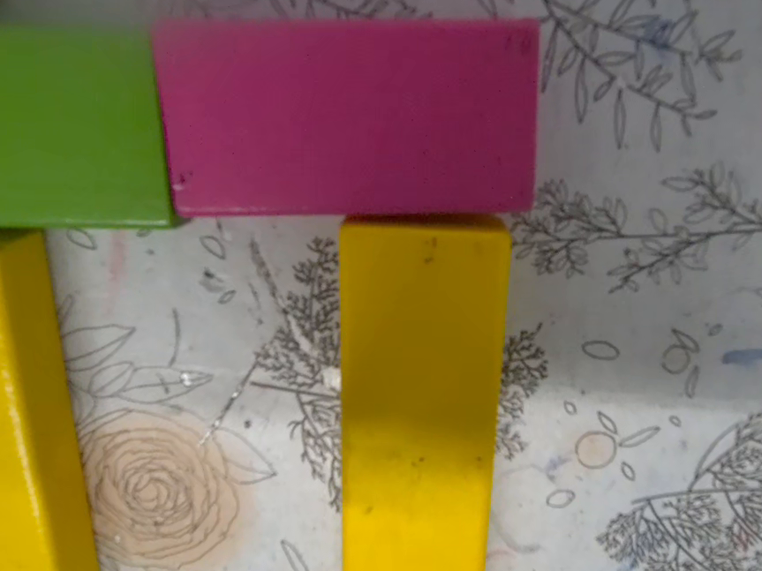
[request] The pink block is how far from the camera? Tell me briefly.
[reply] Roughly 96 mm from the viewpoint.
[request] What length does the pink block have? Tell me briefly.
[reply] Roughly 59 mm.
